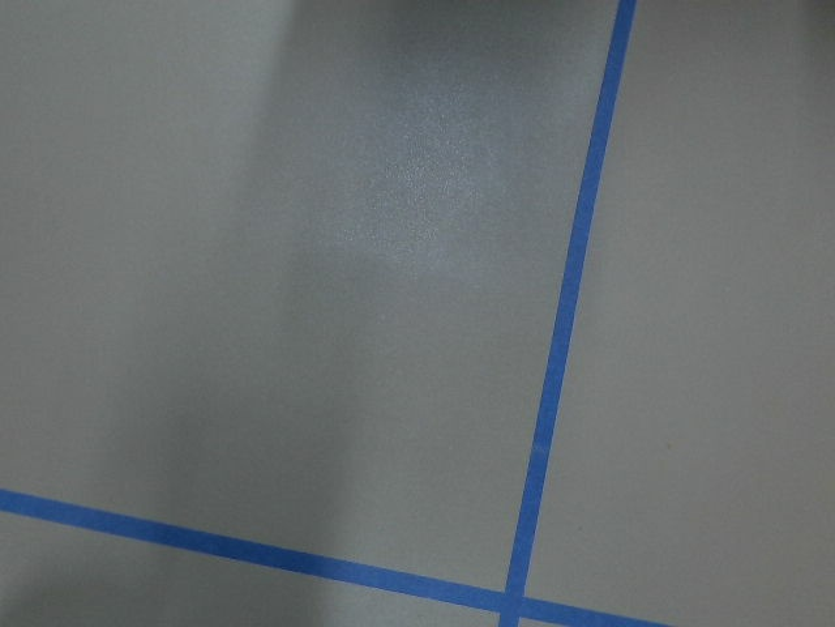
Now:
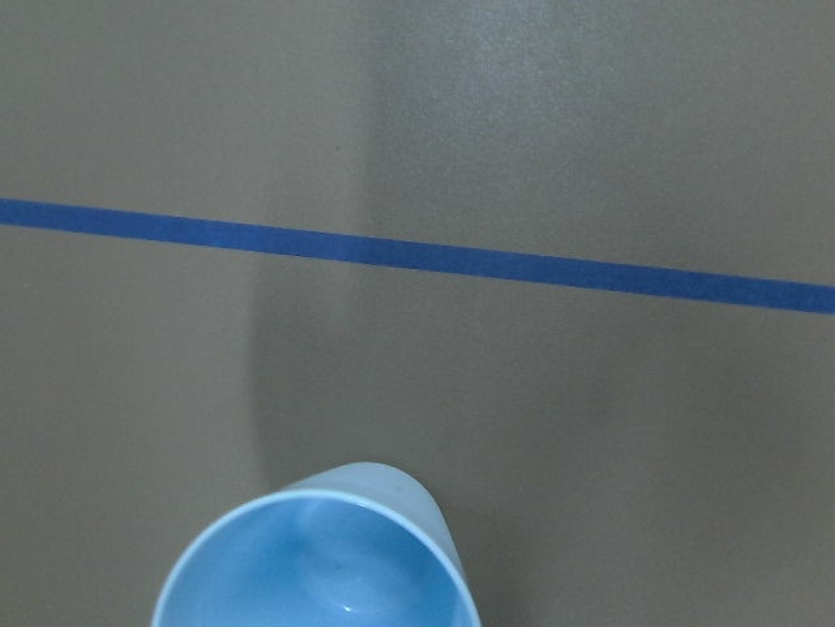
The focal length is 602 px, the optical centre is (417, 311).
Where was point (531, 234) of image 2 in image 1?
[220, 520]
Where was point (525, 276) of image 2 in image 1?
[211, 551]
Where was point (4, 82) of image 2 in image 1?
out of view
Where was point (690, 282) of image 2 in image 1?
[329, 566]
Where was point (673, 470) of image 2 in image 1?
out of view
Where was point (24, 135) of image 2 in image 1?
out of view
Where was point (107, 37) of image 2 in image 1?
out of view
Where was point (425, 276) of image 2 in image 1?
[136, 544]
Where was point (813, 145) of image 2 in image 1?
[426, 474]
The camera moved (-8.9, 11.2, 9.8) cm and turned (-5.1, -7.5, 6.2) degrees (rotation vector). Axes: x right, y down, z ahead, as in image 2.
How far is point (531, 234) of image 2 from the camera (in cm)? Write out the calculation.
Match in image 1: (220, 520)
Lens distortion: small
With the camera's turn undone = (220, 520) rotated by (5.1, 7.5, -6.2) degrees = (327, 471)
Disparity in y = 471 - 234 = 237 px
Pixels from centre = 471 - 311 = 160 px
Depth = (focal length · move down - pixels from centre · move ahead) / disparity = (602 · 11.2 - 160 · 9.8) / 237 = (6742.4 - 1568) / 237 = 5174.4 / 237 = 21.8 cm
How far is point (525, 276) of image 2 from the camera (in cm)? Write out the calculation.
Match in image 1: (211, 551)
Lens distortion: small
With the camera's turn undone = (211, 551) rotated by (5.1, 7.5, -6.2) degrees = (323, 500)
Disparity in y = 500 - 276 = 224 px
Pixels from centre = 500 - 311 = 189 px
Depth = (focal length · move down - pixels from centre · move ahead) / disparity = (602 · 11.2 - 189 · 9.8) / 224 = (6742.4 - 1852.2) / 224 = 4890.2 / 224 = 21.8 cm
